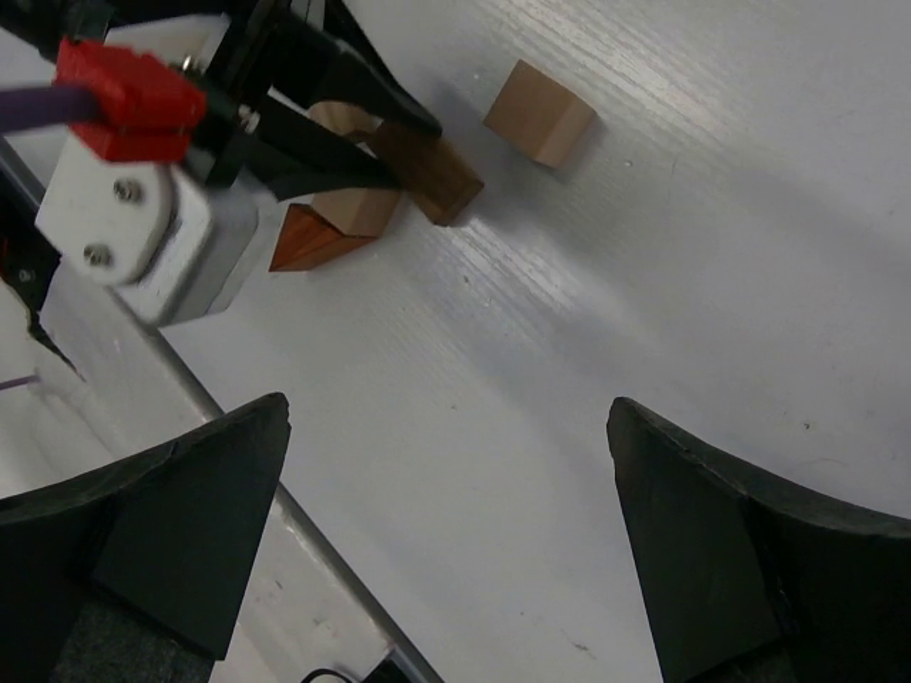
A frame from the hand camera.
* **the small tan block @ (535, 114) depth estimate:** 22.4cm.
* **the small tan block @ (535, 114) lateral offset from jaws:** Right 3.2cm.
